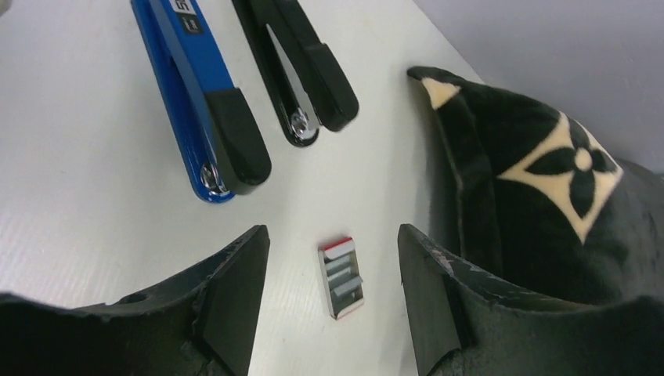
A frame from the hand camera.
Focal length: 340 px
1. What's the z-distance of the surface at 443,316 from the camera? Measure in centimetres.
Roughly 8.7 cm.
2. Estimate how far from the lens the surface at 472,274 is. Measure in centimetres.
Roughly 9.0 cm.
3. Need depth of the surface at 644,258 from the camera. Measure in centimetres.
Roughly 35.1 cm.
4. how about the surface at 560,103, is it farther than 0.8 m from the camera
Nope.
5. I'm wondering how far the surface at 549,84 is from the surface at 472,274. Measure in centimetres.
Roughly 58.0 cm.
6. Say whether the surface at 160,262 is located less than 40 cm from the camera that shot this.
Yep.
